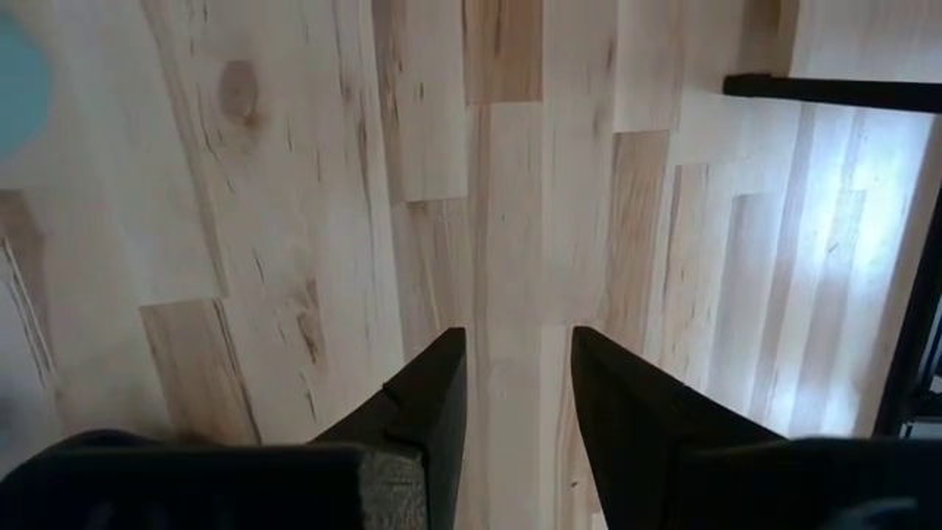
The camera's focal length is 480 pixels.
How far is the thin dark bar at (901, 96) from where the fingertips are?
Approx. 7.9 inches.

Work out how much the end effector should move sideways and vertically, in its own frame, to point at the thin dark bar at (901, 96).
6.3 inches right / 2.1 inches up.

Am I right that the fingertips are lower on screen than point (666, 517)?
No.

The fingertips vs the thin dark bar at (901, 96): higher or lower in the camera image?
Lower.

